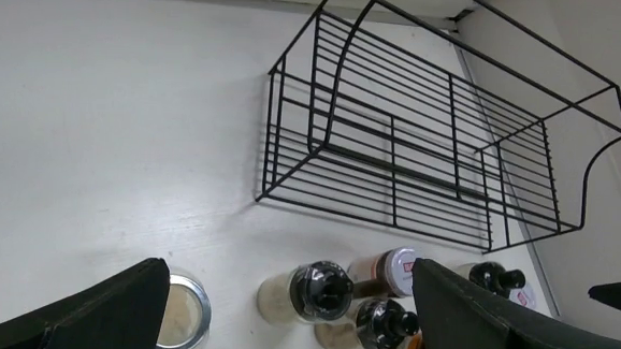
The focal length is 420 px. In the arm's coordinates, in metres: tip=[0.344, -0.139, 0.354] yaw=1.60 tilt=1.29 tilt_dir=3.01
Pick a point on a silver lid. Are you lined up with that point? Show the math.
Silver lid: pixel (193, 289)
Going straight down, the gripper lands at: (144, 339)
Gap right in the image ≈ 0.022 m
Gap up in the image ≈ 0.035 m
Image right, in the arm's axes = (cos(yaw), sin(yaw)) = (cos(1.60), sin(1.60)) = (-0.029, 1.000)
Image up, in the arm's axes = (-sin(yaw), cos(yaw)) = (-1.000, -0.029)
Move = gap right × image right + gap up × image up = 0.022 × (-0.029, 1.000) + 0.035 × (-1.000, -0.029) = (-0.036, 0.021) m
Target = tip + move = (0.344, -0.139) + (-0.036, 0.021) = (0.308, -0.118) m
Length of the move = √((-0.036)² + 0.021²) = 0.042 m
Lined up (within 0.02 m)? 0.042 ≥ 0.02, so no
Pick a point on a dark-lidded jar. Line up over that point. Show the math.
Dark-lidded jar: pixel (383, 328)
Going straight down, the gripper lands at: (144, 339)
Gap right in the image ≈ 0.220 m
Gap up in the image ≈ 0.010 m
Image right, in the arm's axes = (cos(yaw), sin(yaw)) = (cos(1.60), sin(1.60)) = (-0.029, 1.000)
Image up, in the arm's axes = (-sin(yaw), cos(yaw)) = (-1.000, -0.029)
Move = gap right × image right + gap up × image up = 0.220 × (-0.029, 1.000) + 0.010 × (-1.000, -0.029) = (-0.016, 0.220) m
Target = tip + move = (0.344, -0.139) + (-0.016, 0.220) = (0.328, 0.081) m
Length of the move = √((-0.016)² + 0.220²) = 0.221 m
Lined up before the move (within 0.02 m)? 0.221 ≥ 0.02, so no
